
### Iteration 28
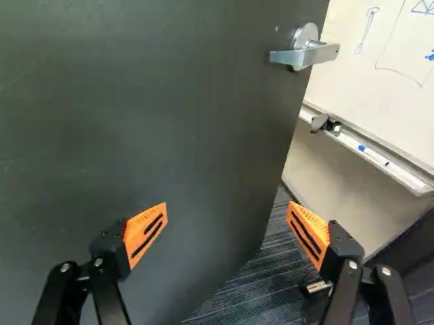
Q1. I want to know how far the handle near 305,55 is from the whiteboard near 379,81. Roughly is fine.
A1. 53 centimeters

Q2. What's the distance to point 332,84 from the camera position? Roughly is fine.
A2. 74 centimeters


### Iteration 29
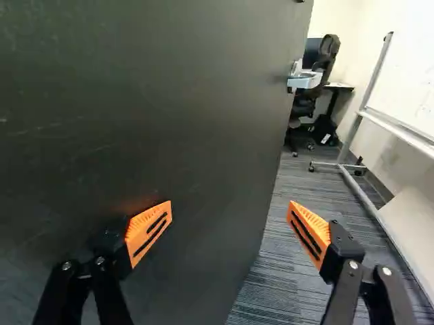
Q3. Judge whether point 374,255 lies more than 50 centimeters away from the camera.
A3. yes

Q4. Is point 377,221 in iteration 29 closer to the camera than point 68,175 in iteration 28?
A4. no


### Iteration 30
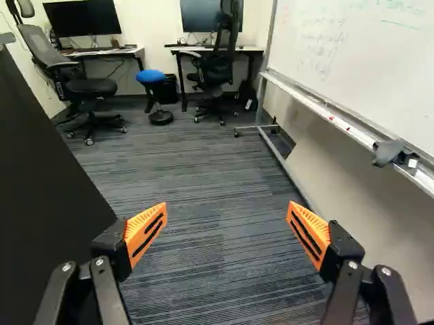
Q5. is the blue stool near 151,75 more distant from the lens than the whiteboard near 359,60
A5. yes

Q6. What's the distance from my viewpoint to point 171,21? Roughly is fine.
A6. 226 centimeters

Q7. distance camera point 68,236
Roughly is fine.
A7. 60 centimeters


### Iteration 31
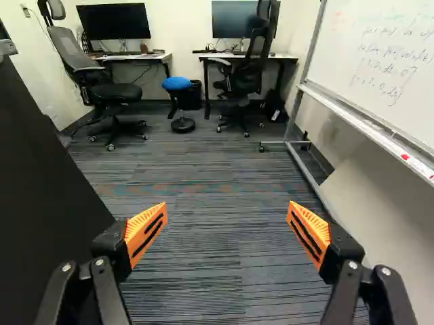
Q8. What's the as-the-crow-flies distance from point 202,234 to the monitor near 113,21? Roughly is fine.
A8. 274 centimeters

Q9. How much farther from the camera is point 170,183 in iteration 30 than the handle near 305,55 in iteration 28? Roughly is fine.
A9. 111 centimeters


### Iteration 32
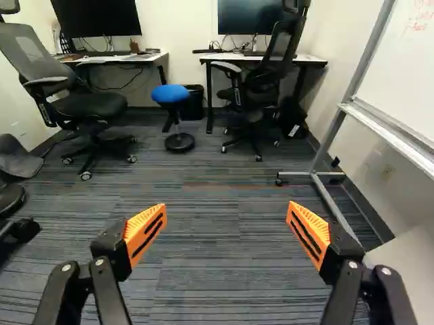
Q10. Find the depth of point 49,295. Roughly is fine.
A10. 8 centimeters

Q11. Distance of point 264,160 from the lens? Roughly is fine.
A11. 163 centimeters

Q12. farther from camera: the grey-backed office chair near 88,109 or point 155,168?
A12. point 155,168

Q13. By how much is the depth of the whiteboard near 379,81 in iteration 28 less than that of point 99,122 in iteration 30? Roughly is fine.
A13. 147 centimeters

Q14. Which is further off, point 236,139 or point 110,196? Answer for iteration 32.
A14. point 236,139

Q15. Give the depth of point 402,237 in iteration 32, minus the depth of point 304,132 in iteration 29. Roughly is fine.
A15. -210 centimeters

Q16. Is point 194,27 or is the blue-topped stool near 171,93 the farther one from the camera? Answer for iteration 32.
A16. point 194,27

